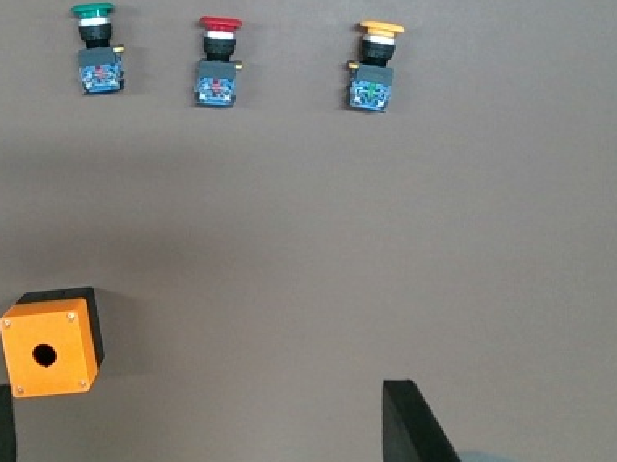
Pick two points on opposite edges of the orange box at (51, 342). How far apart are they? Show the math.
True size ≈ 8.9 cm
Edge pixels: (3, 348), (101, 337)
Size in the image = √((101 - 3)² + (348 - 337)²) = 99 px
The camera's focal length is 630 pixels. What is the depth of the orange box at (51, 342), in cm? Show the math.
Depth = focal length · true size / size in the image = 630 · 8.9 / 99 = 56.6 cm
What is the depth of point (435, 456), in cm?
11.5
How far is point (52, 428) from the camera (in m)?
0.640
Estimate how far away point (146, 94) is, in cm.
58.0
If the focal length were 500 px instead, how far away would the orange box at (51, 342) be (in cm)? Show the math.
Depth = focal length · true size / size in the image = 500 · 8.9 / 99 = 44.9 cm
